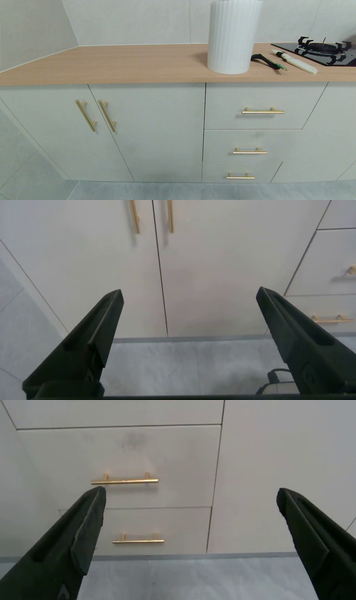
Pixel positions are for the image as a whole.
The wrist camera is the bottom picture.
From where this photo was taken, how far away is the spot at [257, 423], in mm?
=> 424 millimetres.
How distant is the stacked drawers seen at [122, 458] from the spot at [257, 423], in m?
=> 0.273 metres.
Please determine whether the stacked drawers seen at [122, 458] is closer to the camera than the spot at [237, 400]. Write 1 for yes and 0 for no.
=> 0
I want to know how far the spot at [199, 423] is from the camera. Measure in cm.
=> 42.1 centimetres.
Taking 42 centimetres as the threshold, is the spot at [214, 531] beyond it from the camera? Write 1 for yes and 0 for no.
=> 1
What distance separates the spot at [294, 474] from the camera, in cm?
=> 50.9 centimetres.
